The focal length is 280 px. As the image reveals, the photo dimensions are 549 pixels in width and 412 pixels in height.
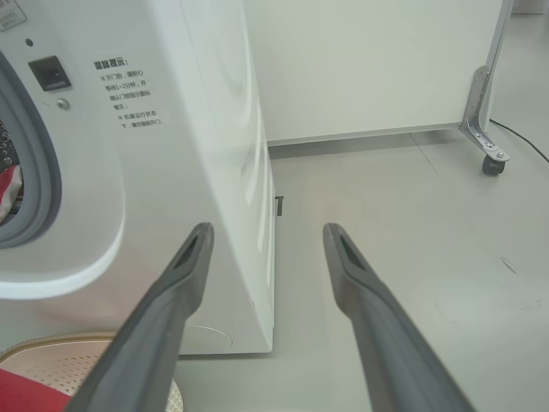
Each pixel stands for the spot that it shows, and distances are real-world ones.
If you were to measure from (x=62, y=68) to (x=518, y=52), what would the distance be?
6.419 feet

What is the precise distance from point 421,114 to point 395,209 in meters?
0.311

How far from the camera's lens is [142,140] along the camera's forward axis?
0.199 m

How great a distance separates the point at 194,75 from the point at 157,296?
0.182 meters

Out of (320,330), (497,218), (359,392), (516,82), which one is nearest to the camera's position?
(359,392)

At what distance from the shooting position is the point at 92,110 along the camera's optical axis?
201 millimetres

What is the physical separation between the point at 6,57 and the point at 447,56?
86.6cm

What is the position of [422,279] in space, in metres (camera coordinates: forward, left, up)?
(0.547, -0.283, -0.141)

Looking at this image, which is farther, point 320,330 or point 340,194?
point 340,194

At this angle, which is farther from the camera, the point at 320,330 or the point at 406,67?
the point at 406,67

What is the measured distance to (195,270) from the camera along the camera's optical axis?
83mm

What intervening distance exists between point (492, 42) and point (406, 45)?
20.6 centimetres

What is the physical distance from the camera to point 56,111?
20.2 cm

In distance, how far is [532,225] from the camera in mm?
617

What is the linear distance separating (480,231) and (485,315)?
210mm

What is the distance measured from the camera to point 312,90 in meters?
0.787

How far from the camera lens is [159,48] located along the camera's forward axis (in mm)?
167

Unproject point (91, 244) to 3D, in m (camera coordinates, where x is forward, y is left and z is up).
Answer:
(0.291, 0.202, -0.042)

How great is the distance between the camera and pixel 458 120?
0.836m

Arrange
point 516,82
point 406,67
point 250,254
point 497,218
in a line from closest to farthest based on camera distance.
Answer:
point 250,254, point 497,218, point 406,67, point 516,82

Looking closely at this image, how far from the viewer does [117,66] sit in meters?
0.170

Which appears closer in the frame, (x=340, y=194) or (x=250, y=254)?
(x=250, y=254)

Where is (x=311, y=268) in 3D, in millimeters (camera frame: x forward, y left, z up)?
(599, -76, -131)
